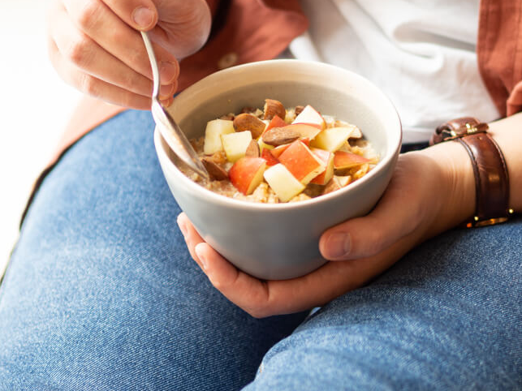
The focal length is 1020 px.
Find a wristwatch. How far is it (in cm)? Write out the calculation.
Position in the image: (481, 169)
Opposite edges: (461, 117), (502, 222)
Size in pixels = sqrt((502 - 461)**2 + (222 - 117)**2) = 113 px
Physical size ~ 6.8 cm
Distance = focal length * physical size / size in pixels = 1020 * 6.8 / 113 = 61.4 cm
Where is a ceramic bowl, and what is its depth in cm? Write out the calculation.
Position in the image: (293, 221)
Opposite edges: (218, 251), (347, 71)
Size in pixels = sqrt((347 - 218)**2 + (251 - 71)**2) = 221 px
Physical size ~ 12.0 cm
Distance = focal length * physical size / size in pixels = 1020 * 12.0 / 221 = 55.4 cm
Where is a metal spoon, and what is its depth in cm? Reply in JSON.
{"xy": [158, 108], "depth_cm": 55.2}
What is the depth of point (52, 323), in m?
0.623
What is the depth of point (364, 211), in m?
0.542
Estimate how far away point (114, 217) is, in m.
0.667
